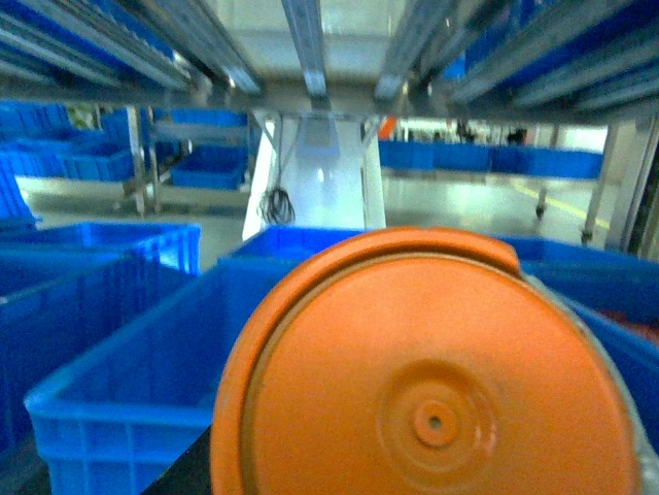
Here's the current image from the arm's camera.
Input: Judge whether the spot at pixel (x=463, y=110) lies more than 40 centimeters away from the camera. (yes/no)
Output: yes
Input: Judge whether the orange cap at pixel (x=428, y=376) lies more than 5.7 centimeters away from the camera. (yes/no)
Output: yes
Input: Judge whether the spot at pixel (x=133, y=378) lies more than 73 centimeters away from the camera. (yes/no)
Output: no
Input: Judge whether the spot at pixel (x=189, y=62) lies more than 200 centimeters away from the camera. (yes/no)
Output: no
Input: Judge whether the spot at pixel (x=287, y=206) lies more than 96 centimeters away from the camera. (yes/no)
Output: yes
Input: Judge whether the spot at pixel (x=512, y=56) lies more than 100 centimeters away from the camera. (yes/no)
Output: no
